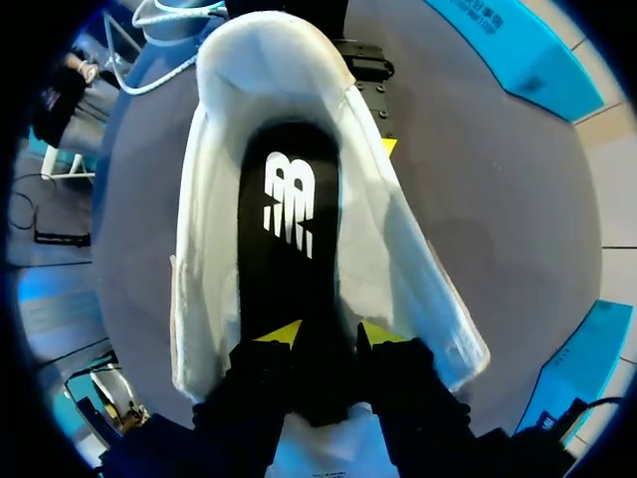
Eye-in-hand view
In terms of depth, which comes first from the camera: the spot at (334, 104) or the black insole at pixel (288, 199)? The spot at (334, 104)
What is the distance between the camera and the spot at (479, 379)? 15.1 cm
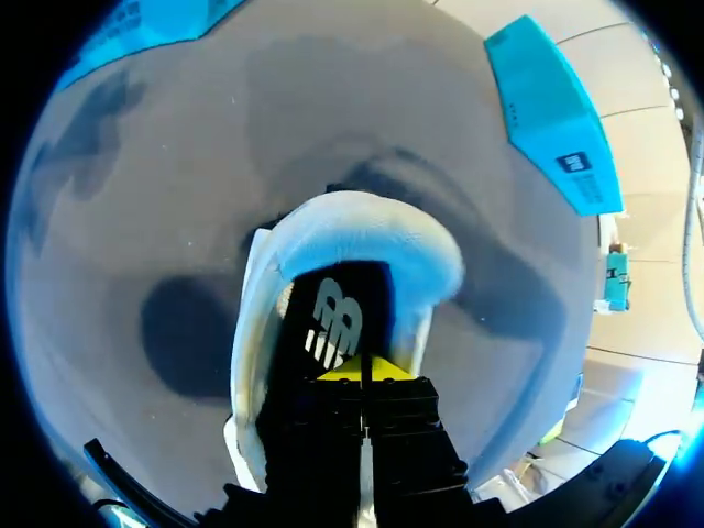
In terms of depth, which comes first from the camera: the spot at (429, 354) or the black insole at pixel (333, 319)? The black insole at pixel (333, 319)
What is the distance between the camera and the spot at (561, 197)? 32.8 cm
